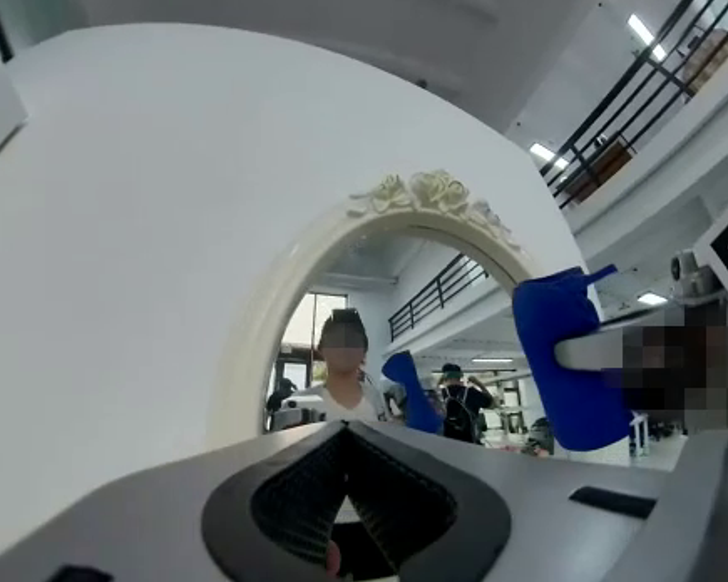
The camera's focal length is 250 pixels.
What is the Euclidean distance between the point at (553, 335) and the point at (327, 183)? (Unit: centimeters) Number only.
33.1
Camera-to-point at (553, 335) range? (Unit: centimeters) Number only.
17.0
Tell me how far into the scene the point at (327, 183) sits, measured from the camera. (Unit: centimeters) Number only.
35.2
How far into the scene is the point at (240, 266), counting from the camera? (Unit: centimeters) Number only.
25.9
what is distance of the point at (208, 343) to the camera
(Unit: centimeters) Number only.
21.7
How far is the point at (412, 437) from where the picture was taken? (Unit: centimeters) Number only.
9.2
Compute the depth of the point at (198, 306) in camera coordinates. (Unit: centimeters) Number only.
22.8
camera to the point at (193, 315) distance pls
(Unit: centimeters) Number only.
22.3
